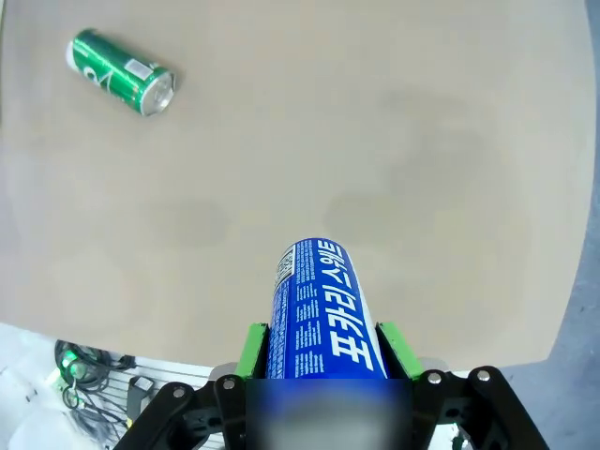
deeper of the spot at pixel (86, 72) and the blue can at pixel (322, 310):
the spot at pixel (86, 72)
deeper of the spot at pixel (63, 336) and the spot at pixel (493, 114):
the spot at pixel (63, 336)
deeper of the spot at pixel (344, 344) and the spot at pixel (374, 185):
the spot at pixel (374, 185)
